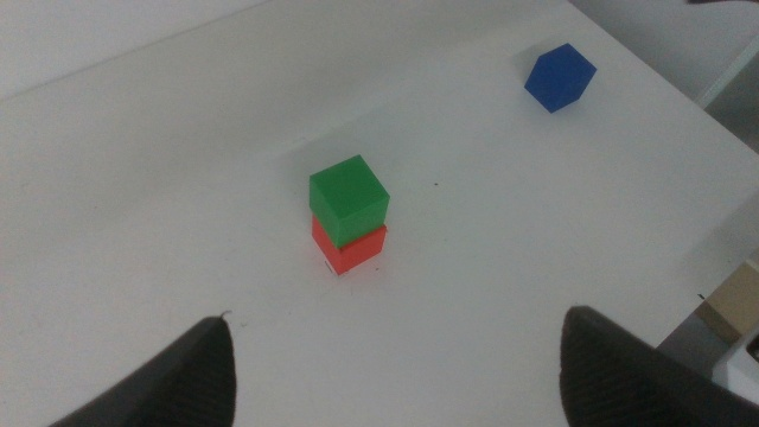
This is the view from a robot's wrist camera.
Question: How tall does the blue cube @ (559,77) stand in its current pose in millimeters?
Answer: 49 millimetres.

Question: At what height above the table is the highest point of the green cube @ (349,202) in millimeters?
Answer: 106 millimetres.

